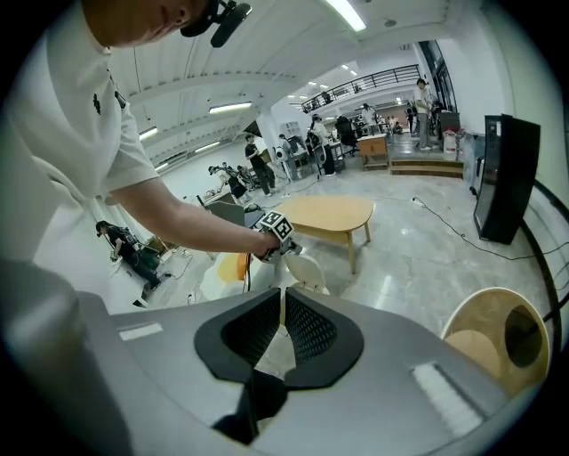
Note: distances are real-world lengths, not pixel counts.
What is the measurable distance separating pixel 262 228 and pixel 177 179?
5.800 meters

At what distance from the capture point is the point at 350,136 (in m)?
3.210

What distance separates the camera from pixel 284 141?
139.70 inches

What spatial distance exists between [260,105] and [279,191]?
9.894 feet

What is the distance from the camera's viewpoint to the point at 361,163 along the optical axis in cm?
305.3

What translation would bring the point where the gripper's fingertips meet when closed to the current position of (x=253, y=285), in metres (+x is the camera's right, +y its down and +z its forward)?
(-0.227, 0.407, 0.815)

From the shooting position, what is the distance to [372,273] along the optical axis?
910 millimetres

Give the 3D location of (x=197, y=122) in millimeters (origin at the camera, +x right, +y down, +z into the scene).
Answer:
(-2462, -2801, 2857)

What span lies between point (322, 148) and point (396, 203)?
214.5 centimetres

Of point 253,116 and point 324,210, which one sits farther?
point 253,116

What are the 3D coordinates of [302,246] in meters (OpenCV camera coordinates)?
(0.191, 0.267, 1.500)

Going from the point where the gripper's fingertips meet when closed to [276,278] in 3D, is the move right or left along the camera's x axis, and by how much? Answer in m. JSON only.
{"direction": "left", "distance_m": 0.086}

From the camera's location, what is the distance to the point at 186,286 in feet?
5.093

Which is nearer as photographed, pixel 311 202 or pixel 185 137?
pixel 311 202

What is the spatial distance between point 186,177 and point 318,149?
15.967 ft

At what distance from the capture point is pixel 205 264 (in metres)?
1.875

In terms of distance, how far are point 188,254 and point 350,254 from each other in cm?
291.1

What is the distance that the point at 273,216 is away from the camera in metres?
0.418

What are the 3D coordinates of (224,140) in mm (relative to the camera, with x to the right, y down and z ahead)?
(-2492, -3344, 4716)

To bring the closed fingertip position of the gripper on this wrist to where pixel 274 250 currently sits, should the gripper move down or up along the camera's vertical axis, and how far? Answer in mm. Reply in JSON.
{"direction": "down", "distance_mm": 37}

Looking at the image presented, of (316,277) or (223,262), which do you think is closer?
(316,277)

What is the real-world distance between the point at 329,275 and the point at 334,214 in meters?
0.515

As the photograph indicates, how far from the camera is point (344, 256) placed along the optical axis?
1.166 meters

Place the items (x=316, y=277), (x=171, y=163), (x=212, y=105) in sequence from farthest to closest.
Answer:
(x=171, y=163) → (x=212, y=105) → (x=316, y=277)

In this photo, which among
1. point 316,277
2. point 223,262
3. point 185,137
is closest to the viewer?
point 316,277

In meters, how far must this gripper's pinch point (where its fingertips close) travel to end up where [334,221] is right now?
0.878

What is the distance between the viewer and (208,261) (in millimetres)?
1915
